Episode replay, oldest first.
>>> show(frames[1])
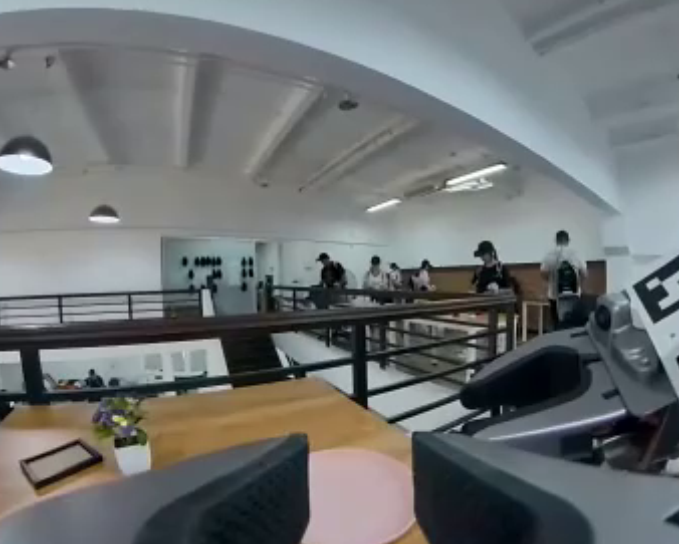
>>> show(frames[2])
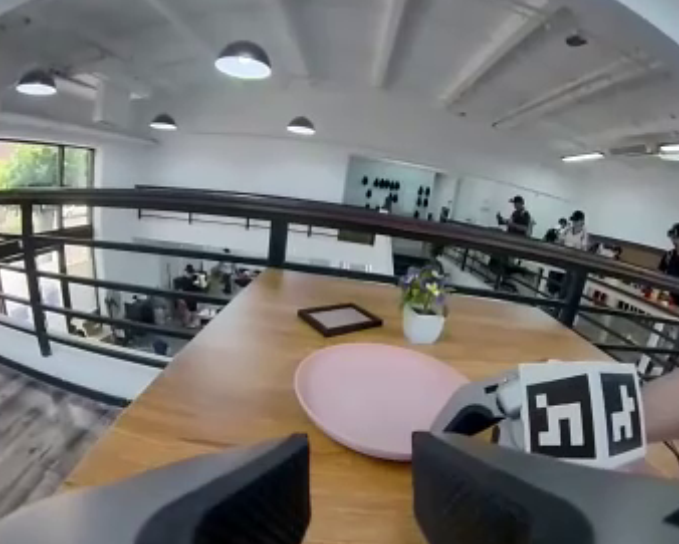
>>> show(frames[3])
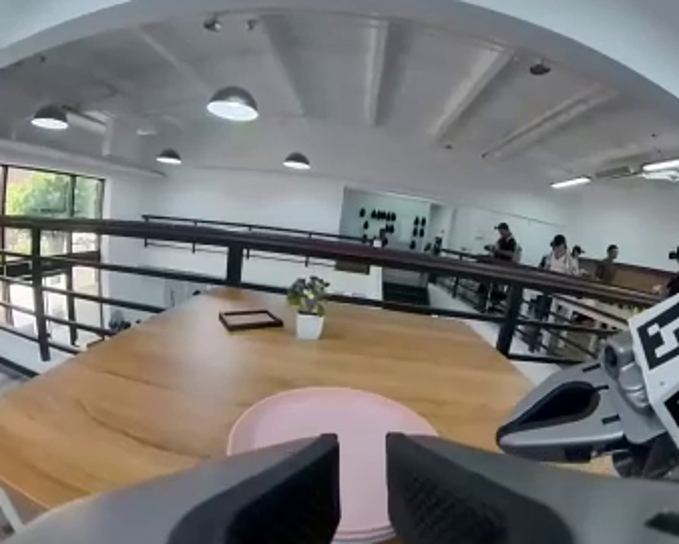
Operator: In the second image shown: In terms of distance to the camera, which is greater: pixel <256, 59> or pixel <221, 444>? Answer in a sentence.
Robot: That's pixel <256, 59>.
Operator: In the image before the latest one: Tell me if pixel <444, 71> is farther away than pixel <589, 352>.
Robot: yes
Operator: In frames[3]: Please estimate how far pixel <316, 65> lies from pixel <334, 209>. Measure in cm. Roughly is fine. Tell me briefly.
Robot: Estimated: 283cm.
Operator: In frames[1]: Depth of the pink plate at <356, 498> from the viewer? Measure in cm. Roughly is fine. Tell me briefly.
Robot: Approximately 42cm.
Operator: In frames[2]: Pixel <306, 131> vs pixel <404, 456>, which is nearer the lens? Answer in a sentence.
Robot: It's pixel <404, 456>.
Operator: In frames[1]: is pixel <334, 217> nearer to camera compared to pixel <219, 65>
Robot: no
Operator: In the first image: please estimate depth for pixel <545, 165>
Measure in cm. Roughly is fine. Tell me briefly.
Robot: Close to 229cm.
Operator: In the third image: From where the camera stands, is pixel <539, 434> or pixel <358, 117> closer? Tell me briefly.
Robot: Looks like pixel <539, 434>.
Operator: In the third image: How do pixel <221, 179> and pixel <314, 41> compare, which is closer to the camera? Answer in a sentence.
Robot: Pixel <314, 41> is the nearer one.
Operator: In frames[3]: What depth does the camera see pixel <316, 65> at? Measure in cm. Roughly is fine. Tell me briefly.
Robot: 424cm or so.
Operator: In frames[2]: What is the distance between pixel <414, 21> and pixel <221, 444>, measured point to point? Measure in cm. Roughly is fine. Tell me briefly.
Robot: Roughly 491cm.
